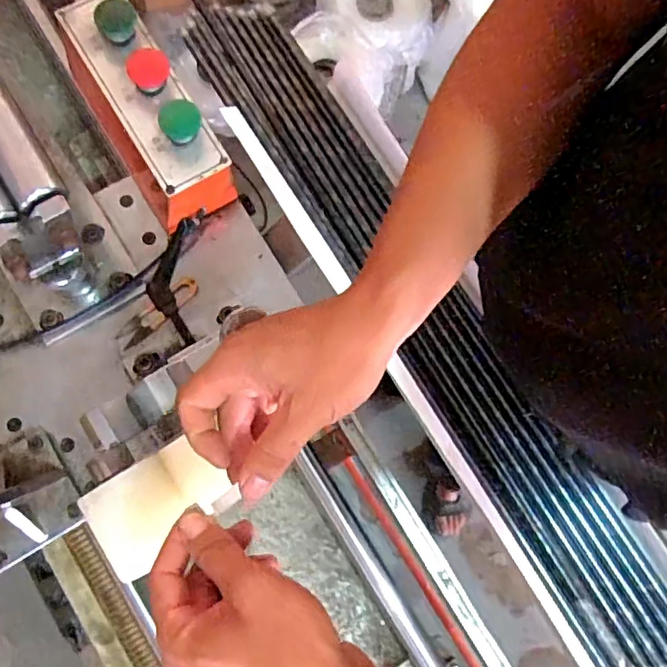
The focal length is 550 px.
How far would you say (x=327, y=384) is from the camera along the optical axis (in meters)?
0.304

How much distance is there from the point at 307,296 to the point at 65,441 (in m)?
0.354

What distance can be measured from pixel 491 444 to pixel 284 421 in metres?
0.373

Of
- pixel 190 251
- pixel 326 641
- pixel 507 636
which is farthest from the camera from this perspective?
pixel 507 636

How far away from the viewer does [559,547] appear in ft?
2.019

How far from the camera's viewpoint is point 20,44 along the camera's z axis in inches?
28.58

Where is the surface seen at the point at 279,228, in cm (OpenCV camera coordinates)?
(-7.6, -14.4, 75.7)

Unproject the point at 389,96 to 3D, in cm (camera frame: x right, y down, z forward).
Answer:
(14.6, -64.8, 155.8)

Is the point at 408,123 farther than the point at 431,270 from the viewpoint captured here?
Yes

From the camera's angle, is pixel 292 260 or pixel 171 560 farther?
pixel 292 260

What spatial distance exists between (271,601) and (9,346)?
1.401 feet

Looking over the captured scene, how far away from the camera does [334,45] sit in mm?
1403

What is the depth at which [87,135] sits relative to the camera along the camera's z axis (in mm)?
699

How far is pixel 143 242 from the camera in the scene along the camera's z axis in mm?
593

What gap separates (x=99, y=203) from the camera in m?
0.585

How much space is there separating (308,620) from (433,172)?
0.266 m

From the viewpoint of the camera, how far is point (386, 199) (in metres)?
0.644

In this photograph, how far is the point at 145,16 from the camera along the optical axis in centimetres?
153.7

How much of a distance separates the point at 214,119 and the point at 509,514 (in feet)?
4.078

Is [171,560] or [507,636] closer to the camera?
[171,560]

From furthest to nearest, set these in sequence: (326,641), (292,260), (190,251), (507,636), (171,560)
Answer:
(507,636), (292,260), (190,251), (171,560), (326,641)

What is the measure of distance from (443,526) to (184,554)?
1218 millimetres

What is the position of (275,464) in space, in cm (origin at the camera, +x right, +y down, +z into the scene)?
(-3.3, 7.4, 30.9)
